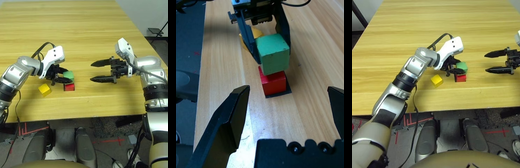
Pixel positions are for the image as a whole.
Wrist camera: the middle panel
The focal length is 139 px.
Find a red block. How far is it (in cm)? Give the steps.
Position in the image: (274, 83)
Endpoints: (261, 81), (285, 75)
Apparent size = sqrt((285 - 261)^2 + (81 - 75)^2) = 25 px
Physical size: about 4.1 cm
Depth = focal length * physical size / apparent size = 139 * 4.1 / 25 = 22.8 cm
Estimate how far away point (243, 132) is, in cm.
22.0
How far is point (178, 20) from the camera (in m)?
1.775
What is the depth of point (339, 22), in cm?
36.0
